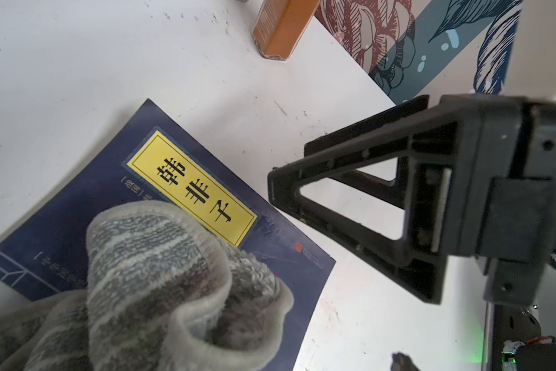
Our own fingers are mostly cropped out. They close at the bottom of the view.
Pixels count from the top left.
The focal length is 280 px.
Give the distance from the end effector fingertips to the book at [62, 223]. about 0.151 m
